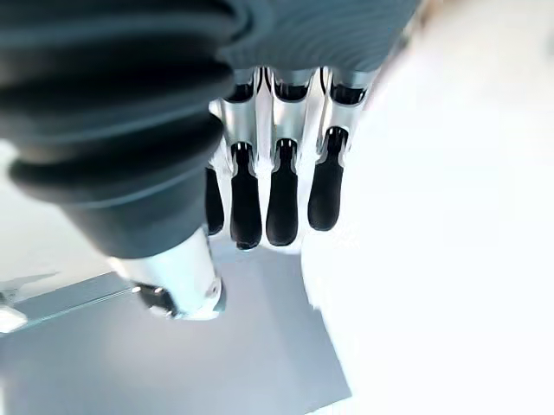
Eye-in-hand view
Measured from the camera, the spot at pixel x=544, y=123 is 21.8 centimetres away.
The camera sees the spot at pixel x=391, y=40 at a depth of 6.6 centimetres.
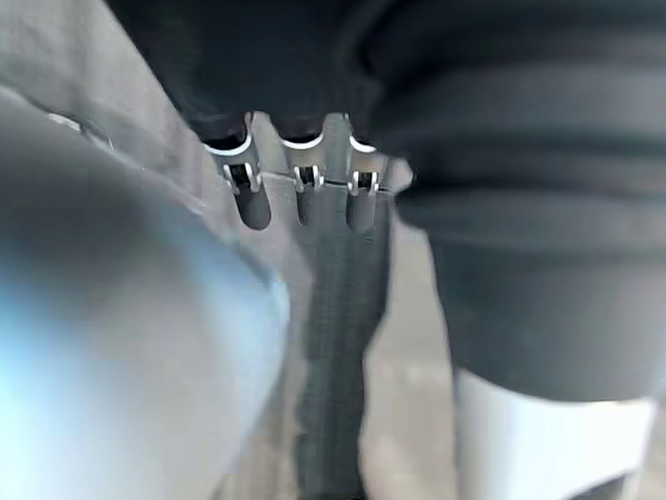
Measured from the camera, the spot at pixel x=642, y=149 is 4.7 centimetres away.
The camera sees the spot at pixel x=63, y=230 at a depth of 9.9 centimetres.
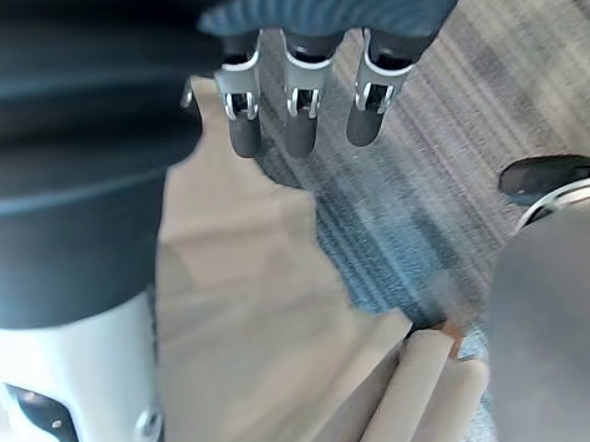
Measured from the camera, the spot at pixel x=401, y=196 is 64.5 centimetres away.
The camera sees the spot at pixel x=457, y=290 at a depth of 61.7 centimetres.
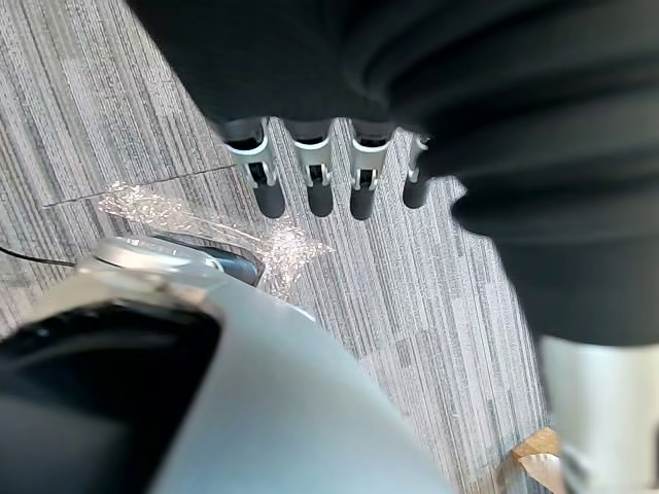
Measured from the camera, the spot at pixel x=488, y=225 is 6.0 centimetres away.
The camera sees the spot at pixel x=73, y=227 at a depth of 47.3 centimetres.
